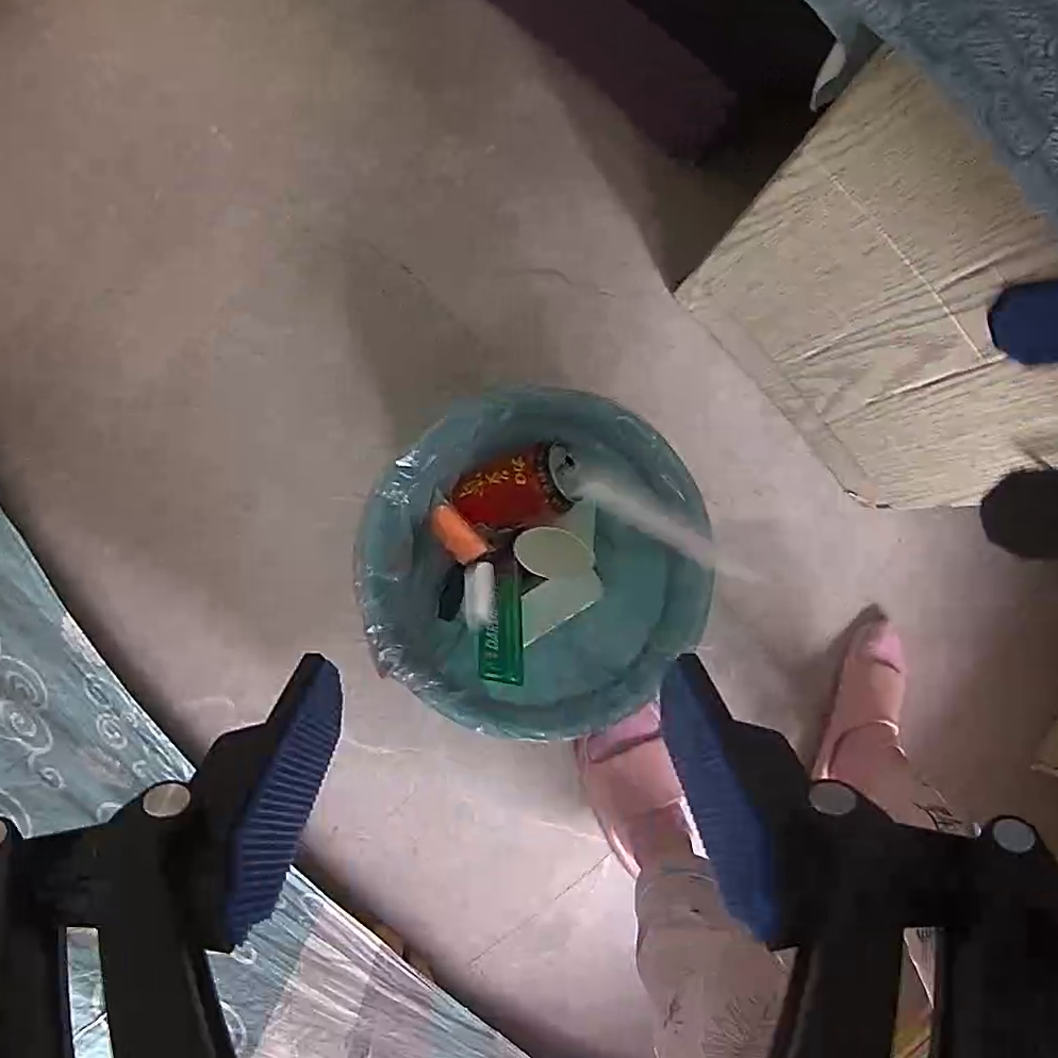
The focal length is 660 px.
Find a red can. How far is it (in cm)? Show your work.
Position in the image: (507, 493)
Opposite edges: (460, 512), (573, 469)
Apparent span = sqrt((573 - 460)^2 + (512 - 469)^2) = 121 px
True span: about 10.5 cm
Distance = focal length * true span / apparent span = 660 * 10.5 / 121 = 57.3 cm
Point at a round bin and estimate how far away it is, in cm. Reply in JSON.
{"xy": [601, 666], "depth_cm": 52.2}
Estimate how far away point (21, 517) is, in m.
0.669
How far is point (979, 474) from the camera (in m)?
0.455
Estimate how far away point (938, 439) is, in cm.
47.7
